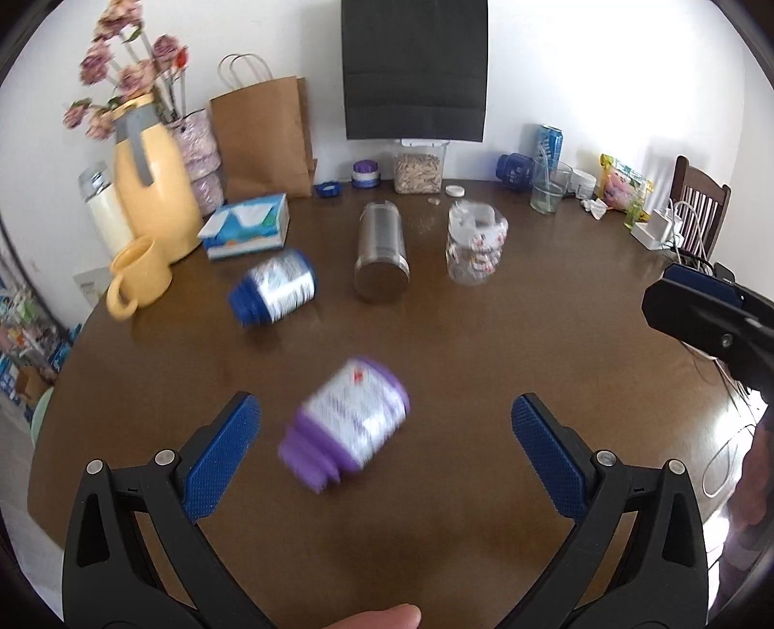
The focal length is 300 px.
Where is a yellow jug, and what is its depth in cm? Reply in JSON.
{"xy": [156, 193], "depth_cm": 34.7}
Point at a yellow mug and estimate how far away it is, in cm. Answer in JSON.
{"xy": [139, 278], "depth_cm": 33.0}
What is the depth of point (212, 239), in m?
0.396
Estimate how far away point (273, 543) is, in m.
0.168
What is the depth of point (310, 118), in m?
0.526
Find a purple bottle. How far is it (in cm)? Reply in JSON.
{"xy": [350, 420], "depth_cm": 18.9}
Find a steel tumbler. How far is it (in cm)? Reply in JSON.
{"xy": [382, 252], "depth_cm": 32.0}
